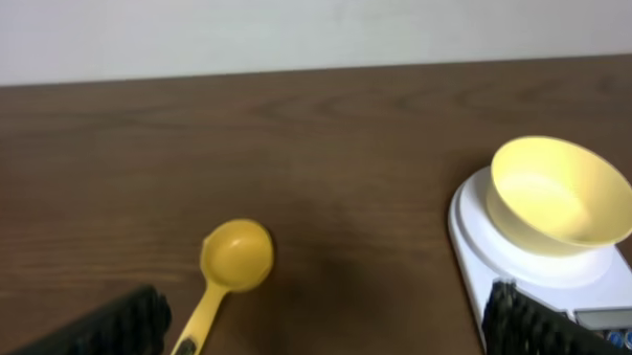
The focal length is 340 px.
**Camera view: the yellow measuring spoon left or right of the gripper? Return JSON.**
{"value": "left"}

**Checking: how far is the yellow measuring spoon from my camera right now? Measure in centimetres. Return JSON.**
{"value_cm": 32.2}

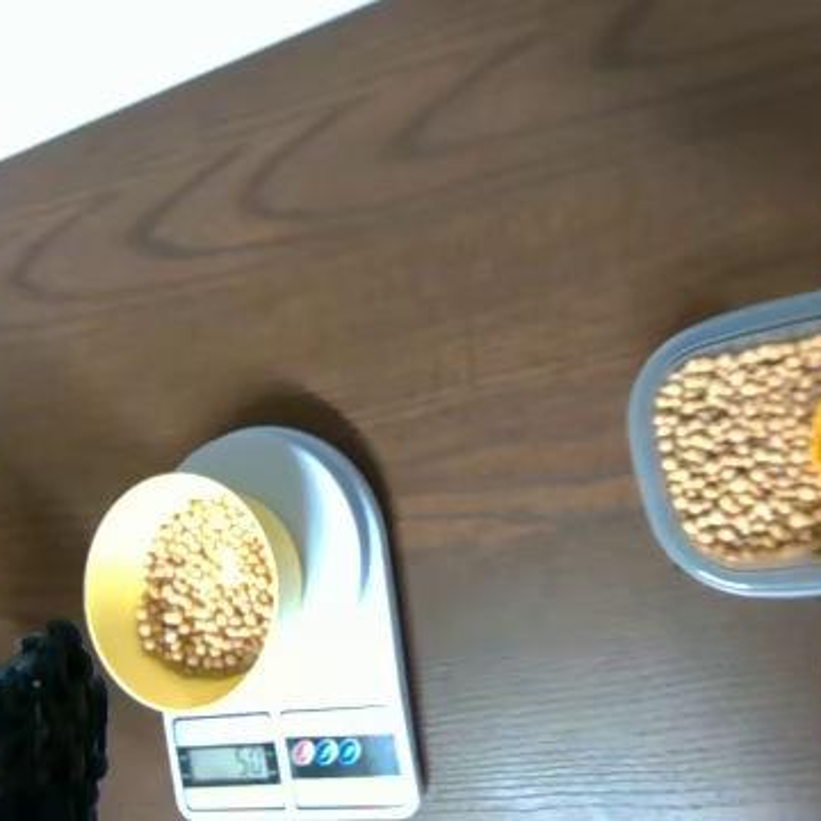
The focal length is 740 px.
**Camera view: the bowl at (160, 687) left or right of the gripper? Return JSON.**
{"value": "left"}

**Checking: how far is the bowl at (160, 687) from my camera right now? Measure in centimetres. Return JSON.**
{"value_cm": 38.4}

